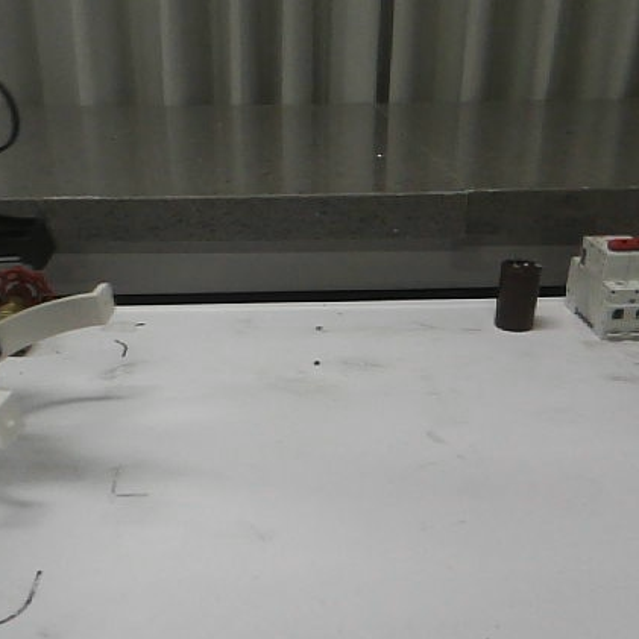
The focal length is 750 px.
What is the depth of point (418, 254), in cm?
65.0
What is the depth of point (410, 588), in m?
0.338
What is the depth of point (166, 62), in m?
1.198
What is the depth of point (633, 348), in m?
0.566
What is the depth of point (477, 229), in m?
0.628
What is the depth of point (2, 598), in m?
0.333
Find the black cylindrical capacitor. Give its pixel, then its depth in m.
(521, 286), 0.573 m
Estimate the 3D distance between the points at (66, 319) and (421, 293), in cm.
33.0
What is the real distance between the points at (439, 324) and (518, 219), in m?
0.113
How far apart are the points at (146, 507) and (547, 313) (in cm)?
40.1
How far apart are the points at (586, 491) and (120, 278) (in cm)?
42.2
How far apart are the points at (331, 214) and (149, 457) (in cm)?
28.3
